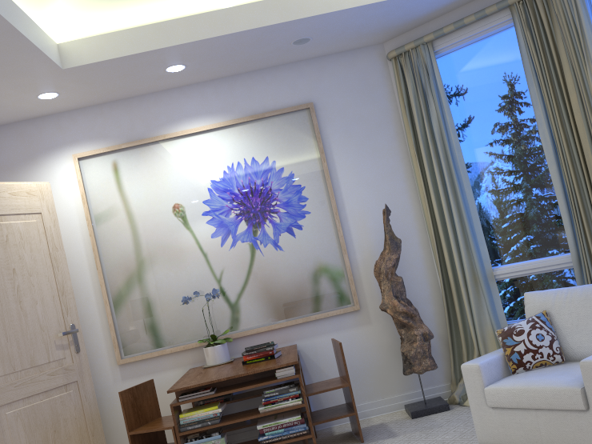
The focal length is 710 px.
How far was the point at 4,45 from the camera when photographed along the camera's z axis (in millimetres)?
3576

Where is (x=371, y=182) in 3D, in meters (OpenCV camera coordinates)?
(0.52, -0.28, 4.90)

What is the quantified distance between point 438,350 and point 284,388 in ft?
4.48

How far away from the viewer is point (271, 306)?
4825mm

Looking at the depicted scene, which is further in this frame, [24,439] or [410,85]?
[410,85]

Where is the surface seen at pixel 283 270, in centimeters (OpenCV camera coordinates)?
(-8, 33, 484)

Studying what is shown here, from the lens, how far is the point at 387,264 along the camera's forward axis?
462 cm

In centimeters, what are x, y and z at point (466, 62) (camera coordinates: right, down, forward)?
(111, -105, 464)

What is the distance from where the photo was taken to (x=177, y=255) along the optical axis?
15.9 feet

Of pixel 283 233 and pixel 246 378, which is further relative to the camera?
pixel 283 233

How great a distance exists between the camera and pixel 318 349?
4818mm

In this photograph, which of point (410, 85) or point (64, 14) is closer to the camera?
point (64, 14)

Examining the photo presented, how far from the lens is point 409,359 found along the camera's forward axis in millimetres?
4509

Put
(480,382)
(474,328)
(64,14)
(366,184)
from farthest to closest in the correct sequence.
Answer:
(366,184)
(474,328)
(64,14)
(480,382)

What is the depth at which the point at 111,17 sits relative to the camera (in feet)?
13.7

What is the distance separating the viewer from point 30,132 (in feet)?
16.1

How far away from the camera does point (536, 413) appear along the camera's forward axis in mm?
3173

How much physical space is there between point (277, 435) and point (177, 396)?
644 millimetres

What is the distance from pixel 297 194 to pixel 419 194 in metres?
0.84

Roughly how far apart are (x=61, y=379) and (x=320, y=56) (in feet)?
8.98

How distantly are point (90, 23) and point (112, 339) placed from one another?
6.68 ft

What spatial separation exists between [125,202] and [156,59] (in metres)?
1.07

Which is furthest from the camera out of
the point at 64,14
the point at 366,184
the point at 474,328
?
the point at 366,184
